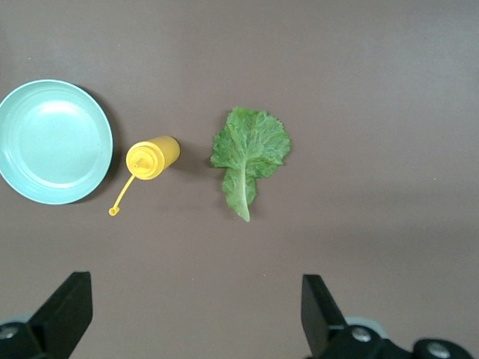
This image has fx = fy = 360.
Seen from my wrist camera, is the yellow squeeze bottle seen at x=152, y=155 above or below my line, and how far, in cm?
2.4 centimeters up

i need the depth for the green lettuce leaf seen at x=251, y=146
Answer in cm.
55.6 centimeters

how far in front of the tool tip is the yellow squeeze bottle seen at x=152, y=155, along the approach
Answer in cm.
27.3 centimeters

